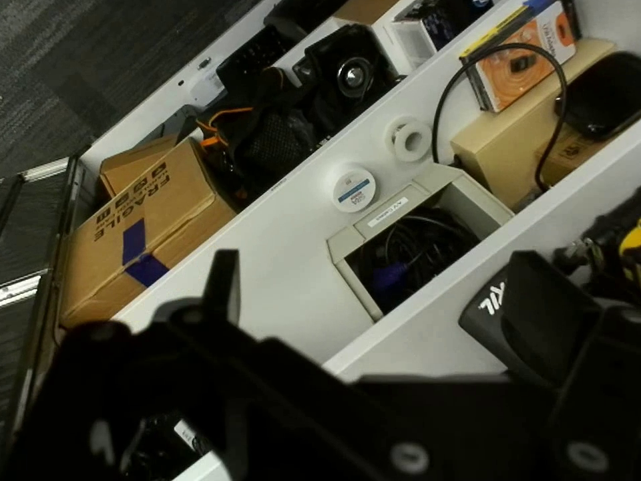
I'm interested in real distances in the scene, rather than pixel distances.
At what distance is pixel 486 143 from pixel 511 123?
40 mm

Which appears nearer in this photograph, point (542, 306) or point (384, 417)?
point (384, 417)

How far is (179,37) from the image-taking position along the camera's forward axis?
4.791ft

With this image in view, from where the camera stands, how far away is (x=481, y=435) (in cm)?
8.4

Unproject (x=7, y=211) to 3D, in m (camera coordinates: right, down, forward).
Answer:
(-0.756, -0.070, 1.135)

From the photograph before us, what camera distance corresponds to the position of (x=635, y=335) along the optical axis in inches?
4.48

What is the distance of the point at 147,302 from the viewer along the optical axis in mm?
663

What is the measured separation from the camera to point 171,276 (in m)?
0.659

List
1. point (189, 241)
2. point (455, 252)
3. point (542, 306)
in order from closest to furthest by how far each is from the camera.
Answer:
1. point (542, 306)
2. point (455, 252)
3. point (189, 241)

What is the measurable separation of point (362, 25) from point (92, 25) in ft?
3.009

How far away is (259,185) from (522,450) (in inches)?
31.06

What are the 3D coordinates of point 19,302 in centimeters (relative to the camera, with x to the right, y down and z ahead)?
(-49.0, 10.1, 76.5)

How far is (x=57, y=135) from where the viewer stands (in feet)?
4.777

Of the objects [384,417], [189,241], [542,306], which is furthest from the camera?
[189,241]

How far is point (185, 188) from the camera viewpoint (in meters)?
0.821

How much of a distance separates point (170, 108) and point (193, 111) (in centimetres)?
7.3

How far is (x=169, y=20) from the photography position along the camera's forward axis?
1431 millimetres

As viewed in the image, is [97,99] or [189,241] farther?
[97,99]

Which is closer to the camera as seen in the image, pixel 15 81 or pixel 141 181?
pixel 141 181

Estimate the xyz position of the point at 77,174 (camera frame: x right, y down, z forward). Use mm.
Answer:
(-648, -176, 1267)

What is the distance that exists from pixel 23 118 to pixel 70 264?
0.787 metres

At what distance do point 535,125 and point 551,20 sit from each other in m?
0.130

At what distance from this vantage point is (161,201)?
0.842 metres
